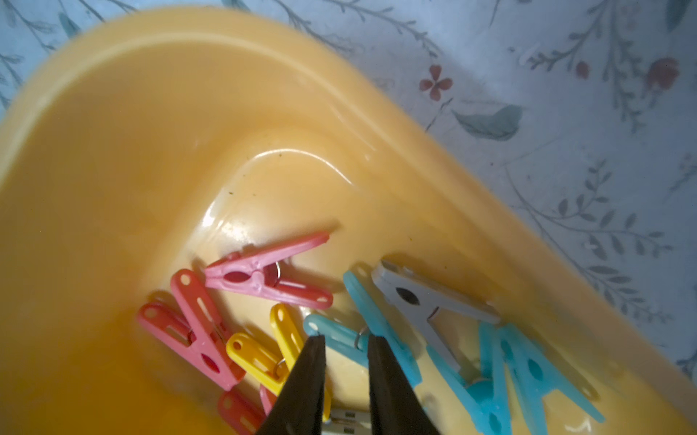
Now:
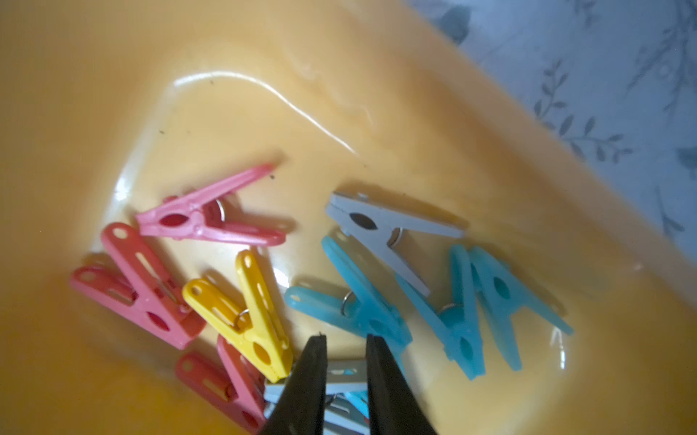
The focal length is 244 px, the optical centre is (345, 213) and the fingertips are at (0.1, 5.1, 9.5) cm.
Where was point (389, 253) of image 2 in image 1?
[427, 327]
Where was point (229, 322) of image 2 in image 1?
[268, 370]
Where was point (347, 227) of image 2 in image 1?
[391, 298]
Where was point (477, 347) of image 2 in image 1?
[506, 423]
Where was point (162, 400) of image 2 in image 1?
[203, 434]
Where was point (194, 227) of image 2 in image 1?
[254, 285]
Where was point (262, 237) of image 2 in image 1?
[312, 299]
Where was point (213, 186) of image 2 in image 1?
[276, 252]
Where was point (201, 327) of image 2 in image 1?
[244, 373]
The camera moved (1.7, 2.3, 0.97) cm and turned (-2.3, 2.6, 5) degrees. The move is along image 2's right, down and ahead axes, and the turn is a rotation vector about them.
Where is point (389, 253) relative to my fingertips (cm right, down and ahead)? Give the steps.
Same point in image 1: (427, 327)
Lens distortion: small, but non-square pixels can throw off triangulation
Depth ≈ 9.7 cm
Right of the camera = (x − centre x) × depth / focal length = (389 − 345) × 9.7 / 244 = 1.7 cm
Down from the camera = (y − centre y) × depth / focal length = (253 − 213) × 9.7 / 244 = 1.6 cm
Offset = (right, down, depth) − fingertips = (1.7, 1.6, 9.7) − (0.1, 5.1, 9.5) = (1.6, -3.5, 0.2) cm
Would the fingertips close on that exact spot? no
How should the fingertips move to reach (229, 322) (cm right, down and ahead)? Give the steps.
Same point in image 1: (268, 370)
Lens distortion: small
With the camera's turn undone = (268, 370) rotated by (2.3, -2.6, -5) degrees = (271, 365)
Shift in y = 365 − 322 = 43 px
Pixels from centre = 365 − 213 = 152 px
Depth = (focal length × move down − pixels from centre × move ahead) / shift = (244 × 2.3 − 152 × 0.97) / 43 = (561.2 − 147.44) / 43 = 413.76 / 43 = 9.6 cm
Right of the camera ≈ -4.6 cm
Down from the camera ≈ 4.0 cm
Offset = (right, down, depth) − fingertips = (-4.6, 4.0, 9.6) − (0.1, 5.1, 9.5) = (-4.7, -1.1, 0.1) cm
Would the fingertips close on that exact spot? maybe
